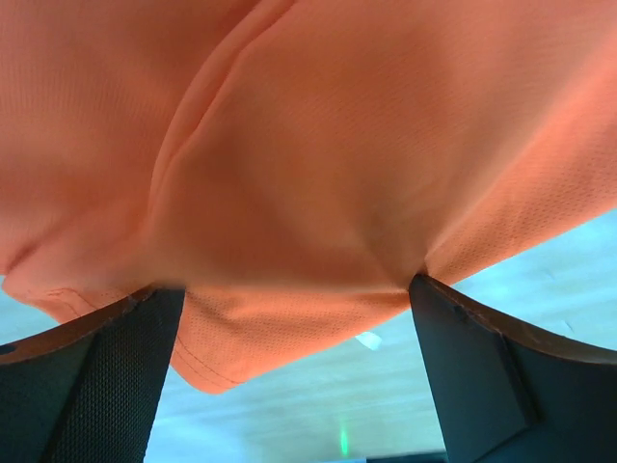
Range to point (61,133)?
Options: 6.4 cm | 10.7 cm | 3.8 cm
10.7 cm
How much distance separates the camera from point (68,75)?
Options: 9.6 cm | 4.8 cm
9.6 cm
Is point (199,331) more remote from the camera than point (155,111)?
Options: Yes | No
Yes
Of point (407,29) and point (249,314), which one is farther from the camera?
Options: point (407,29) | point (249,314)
point (249,314)
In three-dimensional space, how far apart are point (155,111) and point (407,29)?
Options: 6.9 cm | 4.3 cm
6.9 cm
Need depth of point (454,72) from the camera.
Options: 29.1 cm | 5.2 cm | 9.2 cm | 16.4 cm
9.2 cm
